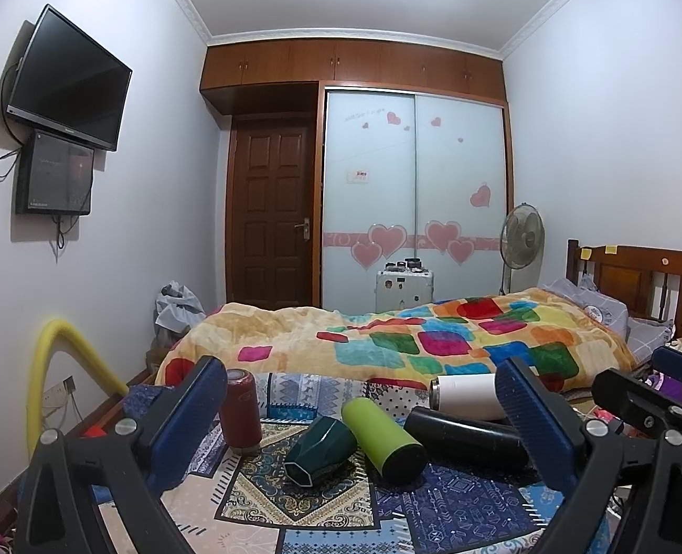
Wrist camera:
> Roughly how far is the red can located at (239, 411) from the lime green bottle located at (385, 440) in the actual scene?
The direct distance between the red can located at (239, 411) and the lime green bottle located at (385, 440) works out to 19.8 centimeters.
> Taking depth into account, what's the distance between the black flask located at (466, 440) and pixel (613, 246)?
The 3D distance between the black flask located at (466, 440) and pixel (613, 246) comes to 149.9 centimeters.
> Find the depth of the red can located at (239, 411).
The z-distance from the camera to the red can located at (239, 411) is 40.0 centimeters.
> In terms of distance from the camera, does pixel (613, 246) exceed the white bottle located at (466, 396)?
Yep.
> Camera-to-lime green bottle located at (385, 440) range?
Judging by eye, the lime green bottle located at (385, 440) is 37.1 centimeters from the camera.
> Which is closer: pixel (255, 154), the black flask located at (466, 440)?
When pixel (255, 154) and the black flask located at (466, 440) are compared by distance to the camera, the closer is the black flask located at (466, 440).
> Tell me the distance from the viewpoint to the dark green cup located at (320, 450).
From the lens, the dark green cup located at (320, 450) is about 35.7 centimeters away.
